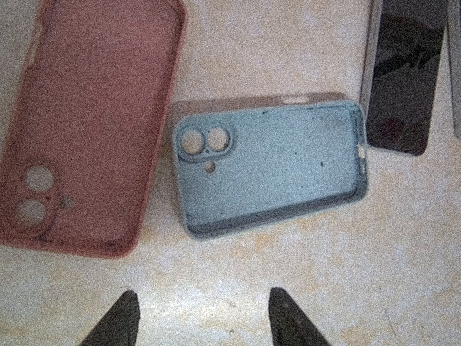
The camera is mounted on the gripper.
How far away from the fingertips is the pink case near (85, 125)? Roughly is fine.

~108 mm

